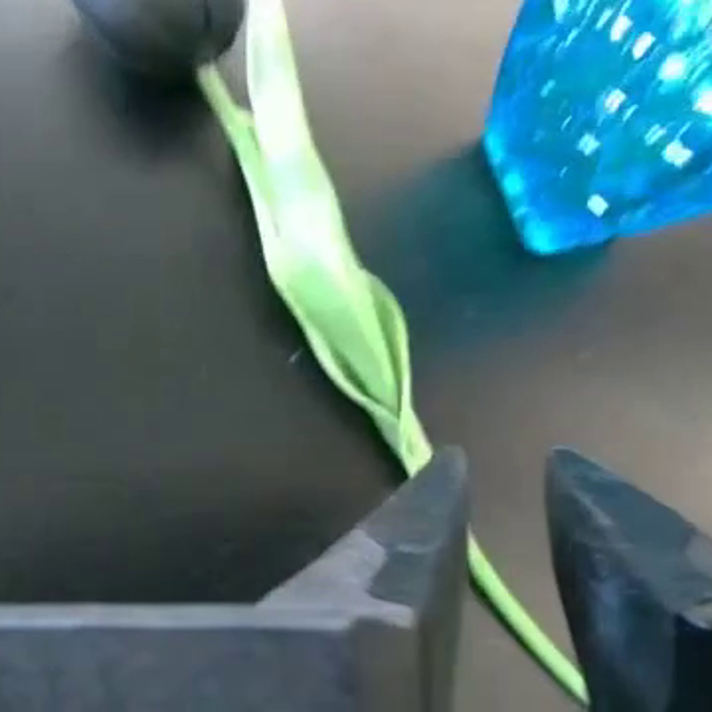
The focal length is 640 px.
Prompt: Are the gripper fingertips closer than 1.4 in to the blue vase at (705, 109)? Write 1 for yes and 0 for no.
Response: 0

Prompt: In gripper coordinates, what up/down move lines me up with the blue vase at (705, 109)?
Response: up by 2.3 in

